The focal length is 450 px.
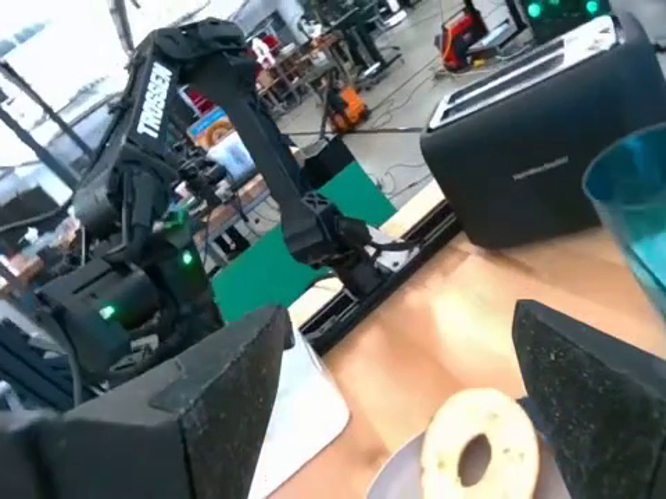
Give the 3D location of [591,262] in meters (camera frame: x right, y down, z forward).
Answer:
(0.267, 0.014, 0.452)

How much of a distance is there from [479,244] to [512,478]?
0.30m

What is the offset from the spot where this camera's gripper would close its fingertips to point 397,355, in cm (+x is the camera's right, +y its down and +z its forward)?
(6.1, 10.8, 42.5)

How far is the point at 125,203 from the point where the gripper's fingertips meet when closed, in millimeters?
321

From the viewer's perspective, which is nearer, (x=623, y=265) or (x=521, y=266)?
(x=623, y=265)

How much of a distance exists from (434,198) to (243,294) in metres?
1.20

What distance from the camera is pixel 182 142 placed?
81.37 inches

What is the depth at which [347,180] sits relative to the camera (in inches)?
72.86

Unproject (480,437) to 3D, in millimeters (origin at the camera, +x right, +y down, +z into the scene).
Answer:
(115, 146, 346)

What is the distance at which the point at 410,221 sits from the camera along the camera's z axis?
29.75 inches

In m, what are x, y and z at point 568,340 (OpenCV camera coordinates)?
(0.043, 0.017, 0.081)

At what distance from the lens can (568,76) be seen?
401 mm

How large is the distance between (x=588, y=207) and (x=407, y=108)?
164.83 inches

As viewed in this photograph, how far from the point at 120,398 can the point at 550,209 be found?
1.643ft

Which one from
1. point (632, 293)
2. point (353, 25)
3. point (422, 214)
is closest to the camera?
point (632, 293)

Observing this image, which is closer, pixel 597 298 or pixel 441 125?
pixel 597 298

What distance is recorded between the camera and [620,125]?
403 millimetres

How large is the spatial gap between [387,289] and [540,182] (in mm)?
255

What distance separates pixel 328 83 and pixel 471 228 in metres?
4.95

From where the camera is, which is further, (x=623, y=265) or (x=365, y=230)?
(x=365, y=230)

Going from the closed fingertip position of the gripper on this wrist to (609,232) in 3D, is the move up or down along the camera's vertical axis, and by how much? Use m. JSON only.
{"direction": "up", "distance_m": 0.029}

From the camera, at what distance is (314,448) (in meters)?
0.50

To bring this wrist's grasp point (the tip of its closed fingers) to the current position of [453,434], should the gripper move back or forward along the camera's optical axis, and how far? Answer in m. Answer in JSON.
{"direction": "forward", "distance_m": 0.252}

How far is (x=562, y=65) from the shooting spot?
0.41 metres

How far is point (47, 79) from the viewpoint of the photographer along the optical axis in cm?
411.4

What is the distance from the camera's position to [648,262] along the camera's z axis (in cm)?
28.3

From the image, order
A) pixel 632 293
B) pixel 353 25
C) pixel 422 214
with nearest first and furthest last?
1. pixel 632 293
2. pixel 422 214
3. pixel 353 25
